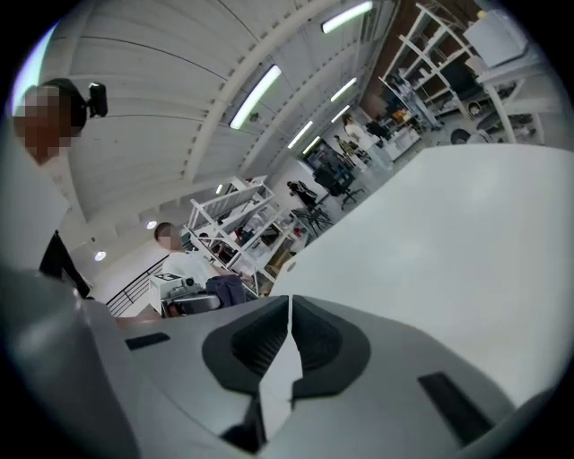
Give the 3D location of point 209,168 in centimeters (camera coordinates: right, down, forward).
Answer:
(-195.5, -148.4, 287.6)

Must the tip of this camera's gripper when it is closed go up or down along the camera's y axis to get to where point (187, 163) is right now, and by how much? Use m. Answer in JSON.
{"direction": "up", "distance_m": 1.334}

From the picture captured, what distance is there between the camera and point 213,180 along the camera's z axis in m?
2.947

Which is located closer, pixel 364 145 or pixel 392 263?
pixel 392 263

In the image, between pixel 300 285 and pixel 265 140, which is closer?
pixel 300 285

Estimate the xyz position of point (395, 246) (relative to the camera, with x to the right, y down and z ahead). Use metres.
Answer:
(0.217, 0.036, 0.231)

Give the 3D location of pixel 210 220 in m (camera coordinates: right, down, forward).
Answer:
(-1.112, -0.131, 1.749)

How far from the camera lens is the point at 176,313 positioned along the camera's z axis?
0.629 feet

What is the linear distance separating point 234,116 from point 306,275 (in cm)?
255.9

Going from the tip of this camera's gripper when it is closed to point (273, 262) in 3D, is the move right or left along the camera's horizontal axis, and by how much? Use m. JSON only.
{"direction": "left", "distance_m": 0.267}

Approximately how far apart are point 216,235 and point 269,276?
0.998m

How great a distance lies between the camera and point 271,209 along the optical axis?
2785mm

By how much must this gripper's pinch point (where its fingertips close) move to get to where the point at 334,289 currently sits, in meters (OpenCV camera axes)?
(0.113, 0.088, 0.188)

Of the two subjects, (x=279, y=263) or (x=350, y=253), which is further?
(x=279, y=263)

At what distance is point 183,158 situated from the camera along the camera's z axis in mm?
1952

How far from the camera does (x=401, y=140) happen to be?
2346mm

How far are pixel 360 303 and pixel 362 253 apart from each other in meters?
0.130

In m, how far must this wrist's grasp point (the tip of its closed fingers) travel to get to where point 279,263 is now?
2.189

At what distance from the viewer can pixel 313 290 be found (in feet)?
1.140

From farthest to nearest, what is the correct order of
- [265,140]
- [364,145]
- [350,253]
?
[265,140] > [364,145] > [350,253]

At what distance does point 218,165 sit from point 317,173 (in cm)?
259.0

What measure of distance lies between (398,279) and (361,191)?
347.5 cm

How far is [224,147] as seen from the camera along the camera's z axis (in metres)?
2.705

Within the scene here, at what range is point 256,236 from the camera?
215.8 cm

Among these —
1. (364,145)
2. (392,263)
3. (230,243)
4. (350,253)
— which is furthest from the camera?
(364,145)

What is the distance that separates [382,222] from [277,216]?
2.533m

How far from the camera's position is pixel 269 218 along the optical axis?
2.794m
